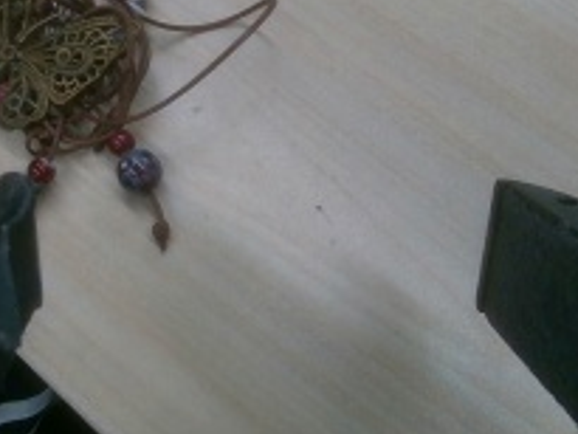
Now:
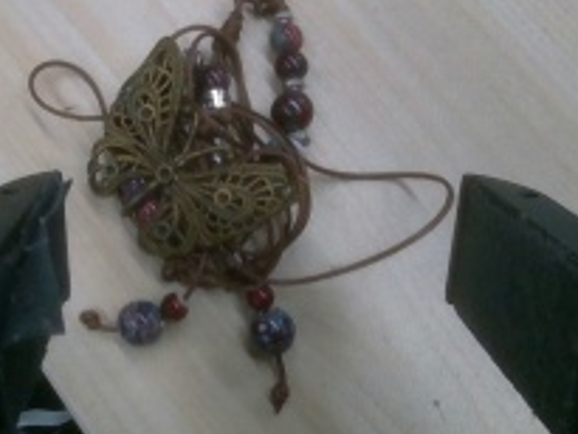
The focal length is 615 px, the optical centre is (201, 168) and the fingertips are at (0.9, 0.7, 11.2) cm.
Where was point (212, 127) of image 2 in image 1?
[44, 0]
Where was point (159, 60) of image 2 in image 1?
out of view
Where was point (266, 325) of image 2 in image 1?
[127, 162]
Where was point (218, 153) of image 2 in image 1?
[53, 21]
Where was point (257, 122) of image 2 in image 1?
out of view
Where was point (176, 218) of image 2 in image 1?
[25, 88]
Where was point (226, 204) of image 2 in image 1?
[67, 61]
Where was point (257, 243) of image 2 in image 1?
[110, 97]
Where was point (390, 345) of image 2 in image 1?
[261, 165]
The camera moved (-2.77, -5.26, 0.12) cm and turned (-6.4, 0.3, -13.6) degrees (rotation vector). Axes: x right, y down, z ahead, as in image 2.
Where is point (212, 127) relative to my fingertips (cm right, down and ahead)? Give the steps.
Same point in image 1: (44, 0)
Lens distortion: small
With the camera's turn undone = (44, 0) rotated by (6.4, -0.3, 13.6) degrees = (88, -111)
Parallax in y = -111 - 127 = -238 px
Pixels from centre = -111 - 168 = -279 px
Depth = (focal length × move down - pixels from centre × move ahead) / parallax = (615 × (-5.26) - (-279) × 0.12) / (-238) = (-3234.9 - (-33.48)) / (-238) = -3201.42 / (-238) = 13.5 cm
Right of the camera = (x - centre x) × depth / focal length = (212 - 201) × 13.5 / 615 = 0.2 cm
Down from the camera = (y - centre y) × depth / focal length = (127 - 168) × 13.5 / 615 = -0.9 cm
Offset = (right, down, depth) - fingertips = (0.2, -0.9, 13.5) - (0.9, 0.7, 11.2) = (-0.7, -1.6, 2.3) cm
Is that point where the fingertips would close? no
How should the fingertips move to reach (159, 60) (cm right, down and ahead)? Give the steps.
Same point in image 1: out of view, so can't triangulate
Depth ≈ 13.9 cm
Right of the camera = (x - centre x) × depth / focal length = (159 - 201) × 13.9 / 615 = -0.9 cm
Down from the camera = (y - centre y) × depth / focal length = (60 - 168) × 13.9 / 615 = -2.4 cm
Offset = (right, down, depth) - fingertips = (-0.9, -2.4, 13.9) - (0.9, 0.7, 11.2) = (-1.8, -3.1, 2.7) cm
Is that point where the fingertips would close? no
